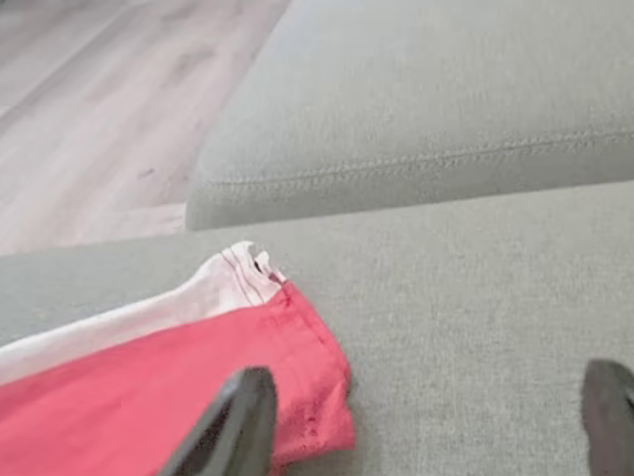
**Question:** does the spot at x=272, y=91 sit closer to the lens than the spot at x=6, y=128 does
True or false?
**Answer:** true

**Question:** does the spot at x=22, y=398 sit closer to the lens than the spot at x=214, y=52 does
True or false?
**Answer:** true

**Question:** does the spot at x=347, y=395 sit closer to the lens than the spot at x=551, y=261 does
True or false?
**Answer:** true

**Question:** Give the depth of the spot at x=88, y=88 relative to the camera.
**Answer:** 2104 mm

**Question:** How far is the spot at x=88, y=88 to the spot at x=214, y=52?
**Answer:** 335 mm

